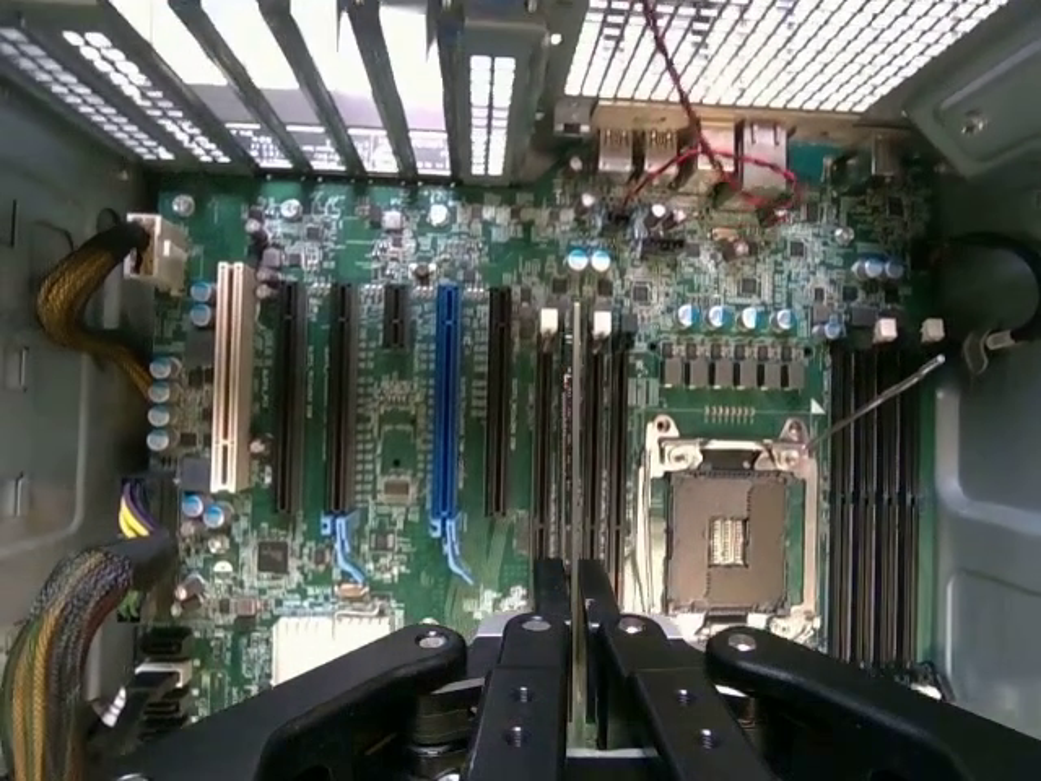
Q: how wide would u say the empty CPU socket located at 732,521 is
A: 4.8 centimeters
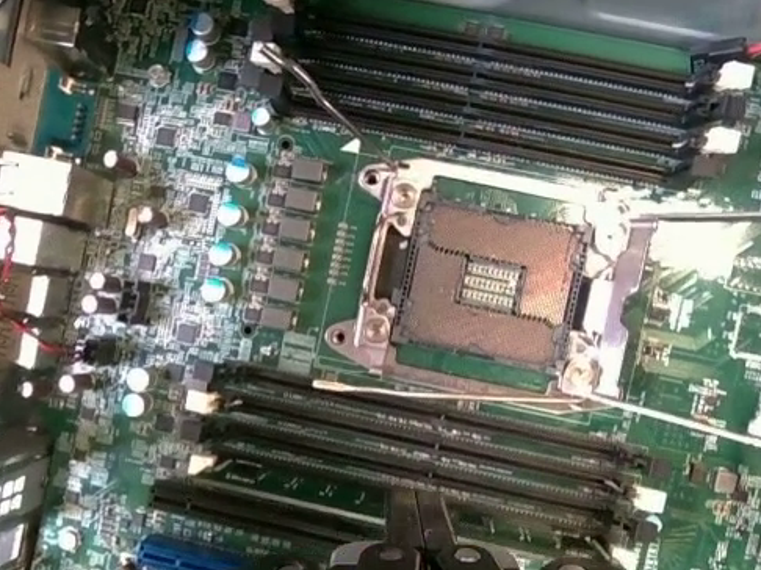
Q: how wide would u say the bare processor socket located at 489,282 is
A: 5.8 centimeters
